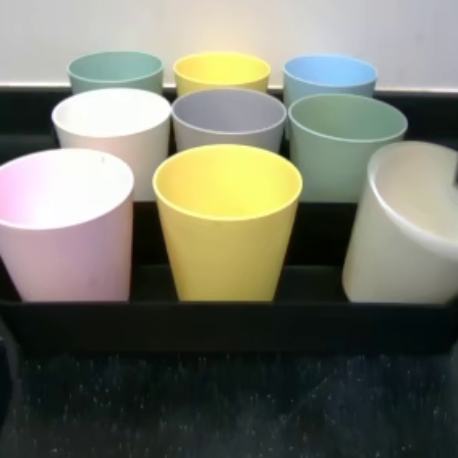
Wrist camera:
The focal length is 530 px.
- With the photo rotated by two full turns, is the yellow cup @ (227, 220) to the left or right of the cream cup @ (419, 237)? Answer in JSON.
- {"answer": "left"}
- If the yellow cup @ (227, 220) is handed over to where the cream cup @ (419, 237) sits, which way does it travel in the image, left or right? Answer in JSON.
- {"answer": "right"}
